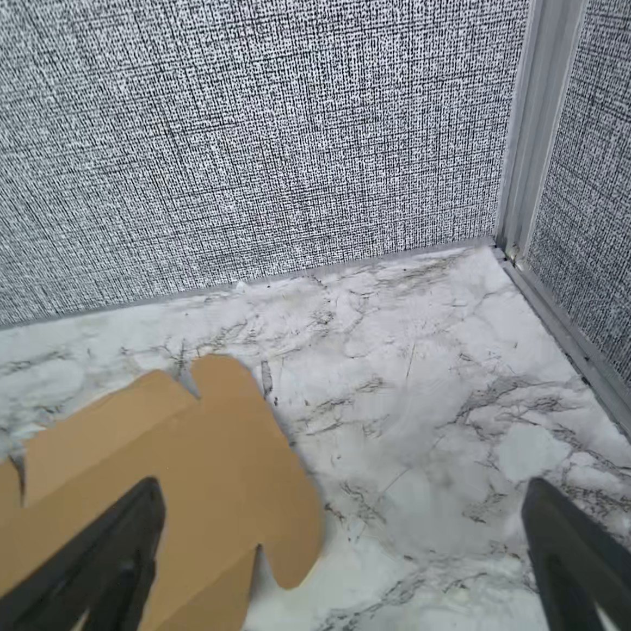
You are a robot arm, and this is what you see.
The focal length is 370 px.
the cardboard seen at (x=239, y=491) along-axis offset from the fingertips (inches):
5.2
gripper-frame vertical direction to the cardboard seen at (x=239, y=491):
down
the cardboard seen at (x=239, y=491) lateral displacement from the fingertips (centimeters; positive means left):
8.2
